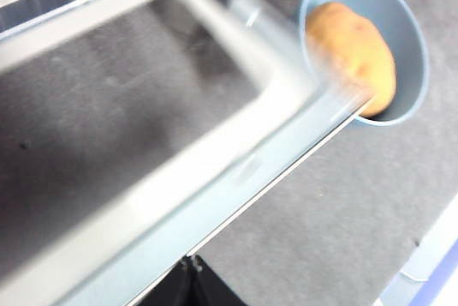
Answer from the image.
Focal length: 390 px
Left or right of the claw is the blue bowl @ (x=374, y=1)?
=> The blue bowl @ (x=374, y=1)? right.
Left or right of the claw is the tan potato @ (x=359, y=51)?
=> The tan potato @ (x=359, y=51)? right.
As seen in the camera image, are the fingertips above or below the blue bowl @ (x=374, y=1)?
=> The fingertips appear below the blue bowl @ (x=374, y=1) in the camera image.
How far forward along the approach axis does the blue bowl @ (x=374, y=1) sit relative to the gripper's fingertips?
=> About 0.242 meters, forward only.
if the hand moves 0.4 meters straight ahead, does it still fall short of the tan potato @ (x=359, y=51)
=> No.
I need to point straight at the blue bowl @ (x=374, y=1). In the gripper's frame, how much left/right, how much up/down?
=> It's 0.146 meters to the right and 0.103 meters up in the gripper's frame.
